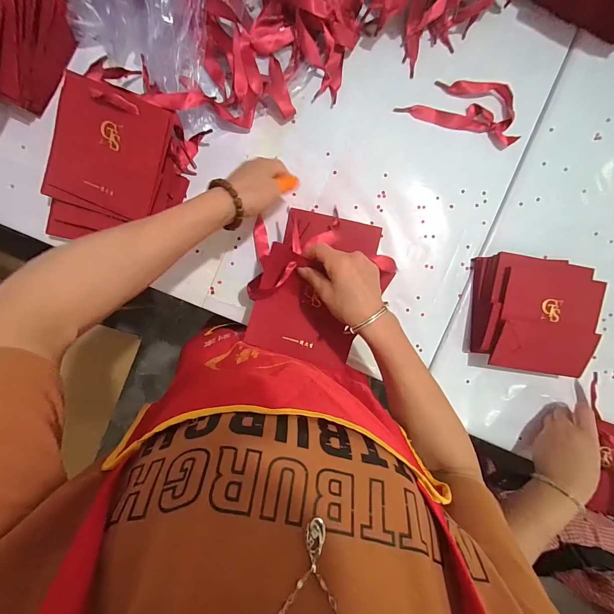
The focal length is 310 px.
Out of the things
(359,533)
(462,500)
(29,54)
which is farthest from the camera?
(29,54)

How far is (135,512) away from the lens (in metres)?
0.15

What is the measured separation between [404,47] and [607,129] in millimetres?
330

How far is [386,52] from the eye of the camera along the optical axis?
0.46m

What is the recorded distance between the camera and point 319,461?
0.586ft

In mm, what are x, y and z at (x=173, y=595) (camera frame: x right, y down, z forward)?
(-53, 115, 123)

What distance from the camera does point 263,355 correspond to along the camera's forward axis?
1.168 feet

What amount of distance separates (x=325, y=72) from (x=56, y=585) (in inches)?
22.39

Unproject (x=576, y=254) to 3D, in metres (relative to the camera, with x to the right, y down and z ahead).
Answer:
(0.412, -0.080, 0.472)

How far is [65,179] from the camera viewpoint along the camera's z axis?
0.40 metres

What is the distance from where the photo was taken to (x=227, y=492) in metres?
0.15

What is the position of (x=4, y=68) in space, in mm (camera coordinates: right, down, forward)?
(-378, -297, 385)

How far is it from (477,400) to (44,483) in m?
0.51

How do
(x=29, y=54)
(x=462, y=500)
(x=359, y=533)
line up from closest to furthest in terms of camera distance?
(x=359, y=533)
(x=462, y=500)
(x=29, y=54)

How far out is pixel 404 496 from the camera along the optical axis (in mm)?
180

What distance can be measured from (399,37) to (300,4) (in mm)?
149

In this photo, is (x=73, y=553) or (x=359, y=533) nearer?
(x=73, y=553)

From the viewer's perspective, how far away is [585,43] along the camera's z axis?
45.9 centimetres

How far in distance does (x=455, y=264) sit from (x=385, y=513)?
15.46 inches

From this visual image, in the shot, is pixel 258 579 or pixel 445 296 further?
pixel 445 296

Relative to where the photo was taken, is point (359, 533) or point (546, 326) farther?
point (546, 326)

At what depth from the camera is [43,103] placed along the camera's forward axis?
0.44m

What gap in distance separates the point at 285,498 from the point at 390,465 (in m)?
0.07
